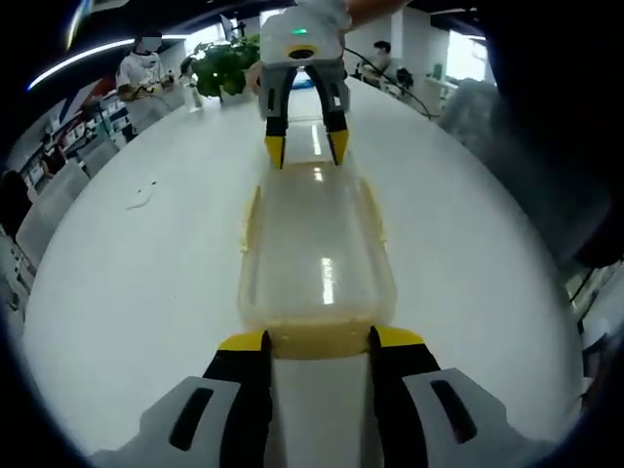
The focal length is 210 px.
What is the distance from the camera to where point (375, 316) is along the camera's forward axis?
0.12 m

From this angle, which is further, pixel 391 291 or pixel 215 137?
pixel 215 137

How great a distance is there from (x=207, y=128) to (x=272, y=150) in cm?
36.4

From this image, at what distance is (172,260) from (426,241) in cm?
23.6

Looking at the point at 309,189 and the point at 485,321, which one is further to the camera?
the point at 309,189

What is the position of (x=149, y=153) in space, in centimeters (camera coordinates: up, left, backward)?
(21.3, 44.9, -38.0)

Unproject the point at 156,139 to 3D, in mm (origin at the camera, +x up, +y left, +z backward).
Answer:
(307, 530, -466)

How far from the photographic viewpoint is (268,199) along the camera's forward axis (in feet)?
0.67

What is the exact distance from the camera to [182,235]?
0.18m

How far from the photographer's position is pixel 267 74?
16.5 cm

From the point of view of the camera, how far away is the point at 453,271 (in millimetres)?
145

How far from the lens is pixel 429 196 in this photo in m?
0.21

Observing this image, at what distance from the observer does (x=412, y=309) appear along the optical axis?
0.13m

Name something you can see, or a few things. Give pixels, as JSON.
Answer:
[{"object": "white worktop", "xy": [136, 283]}, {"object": "clear plastic food container", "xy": [317, 258]}]

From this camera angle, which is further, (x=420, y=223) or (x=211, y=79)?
(x=211, y=79)

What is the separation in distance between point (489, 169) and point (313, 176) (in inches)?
13.06

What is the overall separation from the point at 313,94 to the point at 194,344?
2.450 feet

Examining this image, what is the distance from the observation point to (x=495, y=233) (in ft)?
0.56
